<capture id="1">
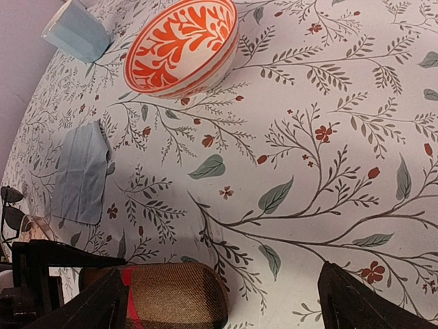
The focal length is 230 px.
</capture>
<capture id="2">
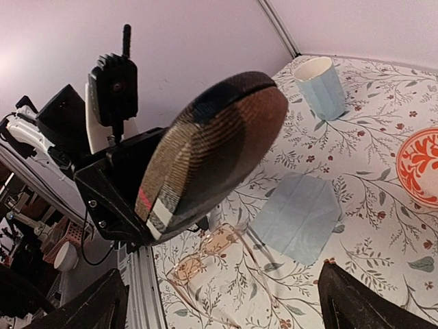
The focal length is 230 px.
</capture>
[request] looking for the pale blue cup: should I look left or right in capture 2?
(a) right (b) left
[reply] (a)
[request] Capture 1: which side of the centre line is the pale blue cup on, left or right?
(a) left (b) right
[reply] (a)
